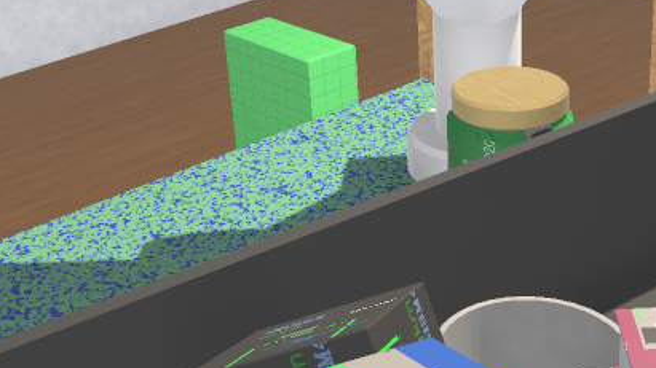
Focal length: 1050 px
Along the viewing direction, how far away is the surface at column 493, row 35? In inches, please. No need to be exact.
28
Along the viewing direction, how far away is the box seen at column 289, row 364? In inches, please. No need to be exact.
15
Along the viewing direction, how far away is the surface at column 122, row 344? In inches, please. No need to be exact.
17
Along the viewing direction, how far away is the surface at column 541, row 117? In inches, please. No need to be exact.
23
